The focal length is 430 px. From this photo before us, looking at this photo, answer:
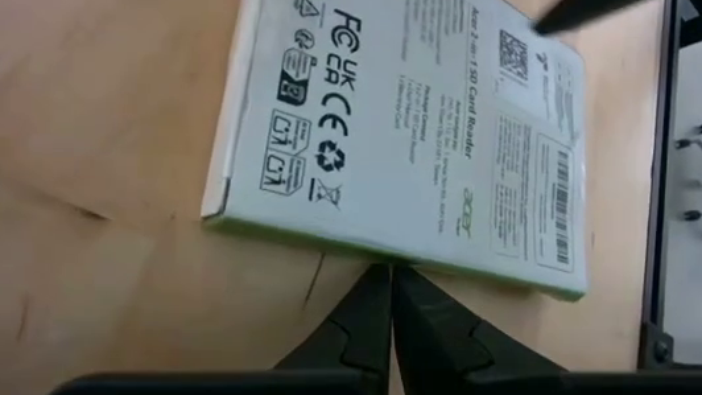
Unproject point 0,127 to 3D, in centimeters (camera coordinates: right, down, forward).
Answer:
(-5.7, -1.1, 6.9)

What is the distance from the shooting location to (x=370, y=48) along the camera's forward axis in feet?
0.329

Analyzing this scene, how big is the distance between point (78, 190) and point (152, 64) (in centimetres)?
2.8

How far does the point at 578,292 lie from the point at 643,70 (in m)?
0.137

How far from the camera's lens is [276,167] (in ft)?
0.274

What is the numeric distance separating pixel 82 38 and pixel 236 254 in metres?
0.049

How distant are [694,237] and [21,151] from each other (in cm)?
283.2

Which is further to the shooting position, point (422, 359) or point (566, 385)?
point (422, 359)

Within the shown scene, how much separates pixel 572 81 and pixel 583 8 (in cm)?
5.3

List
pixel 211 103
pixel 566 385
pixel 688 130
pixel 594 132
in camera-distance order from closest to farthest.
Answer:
pixel 566 385, pixel 211 103, pixel 594 132, pixel 688 130

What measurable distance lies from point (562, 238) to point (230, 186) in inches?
4.06

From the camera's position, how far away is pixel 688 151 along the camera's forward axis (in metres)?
2.291

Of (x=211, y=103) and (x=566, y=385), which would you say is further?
(x=211, y=103)

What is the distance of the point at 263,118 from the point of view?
84 mm

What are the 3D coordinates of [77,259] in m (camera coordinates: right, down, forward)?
(-0.047, 0.011, 0.072)

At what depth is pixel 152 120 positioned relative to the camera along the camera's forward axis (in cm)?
8.2

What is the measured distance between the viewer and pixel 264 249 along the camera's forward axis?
3.58 inches

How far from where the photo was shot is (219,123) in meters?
0.086

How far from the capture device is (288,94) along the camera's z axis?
0.286ft

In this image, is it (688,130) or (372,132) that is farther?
(688,130)

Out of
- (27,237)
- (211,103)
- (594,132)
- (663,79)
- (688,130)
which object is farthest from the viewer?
(688,130)

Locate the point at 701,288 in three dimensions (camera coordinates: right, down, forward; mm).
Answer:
(1797, 467, 2153)

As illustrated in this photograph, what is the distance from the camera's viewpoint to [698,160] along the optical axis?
2.329 m
